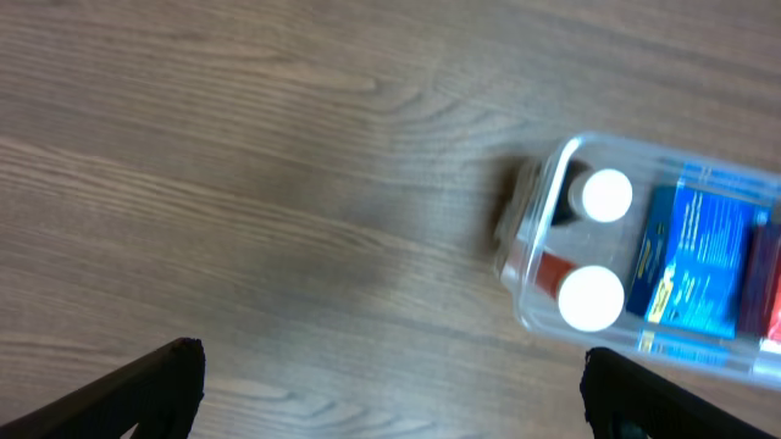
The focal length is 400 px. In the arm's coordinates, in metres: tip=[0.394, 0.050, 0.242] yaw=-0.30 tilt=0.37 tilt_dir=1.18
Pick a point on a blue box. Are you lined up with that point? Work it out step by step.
Blue box: at (685, 294)
Spot straight below the gripper: (380, 235)
Error right in the image ≈ 0.244 m
Error up in the image ≈ -0.041 m
Image right, in the arm's axes = (cos(yaw), sin(yaw)) = (cos(-0.30), sin(-0.30)) = (0.955, -0.296)
Image up, in the arm's axes = (-sin(yaw), cos(yaw)) = (0.296, 0.955)
Move = error right · image right + error up · image up = 0.244 · (0.955, -0.296) + (-0.041) · (0.296, 0.955) = (0.221, -0.111) m
New position = tip + move = (0.394, 0.050) + (0.221, -0.111) = (0.615, -0.061) m
Distance to move = √(0.221² + (-0.111)²) = 0.247 m
Lined up (within 0.02 m)? 0.247 ≥ 0.02, so no
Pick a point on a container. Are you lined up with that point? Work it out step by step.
Container: at (592, 243)
Spot straight below the gripper: (380, 235)
Error right in the image ≈ 0.188 m
Error up in the image ≈ -0.006 m
Image right, in the arm's axes = (cos(yaw), sin(yaw)) = (cos(-0.30), sin(-0.30)) = (0.955, -0.296)
Image up, in the arm's axes = (-sin(yaw), cos(yaw)) = (0.296, 0.955)
Move = error right · image right + error up · image up = 0.188 · (0.955, -0.296) + (-0.006) · (0.296, 0.955) = (0.178, -0.061) m
New position = tip + move = (0.394, 0.050) + (0.178, -0.061) = (0.572, -0.011) m
Distance to move = √(0.178² + (-0.061)²) = 0.188 m
Lined up (within 0.02 m)? 0.188 ≥ 0.02, so no
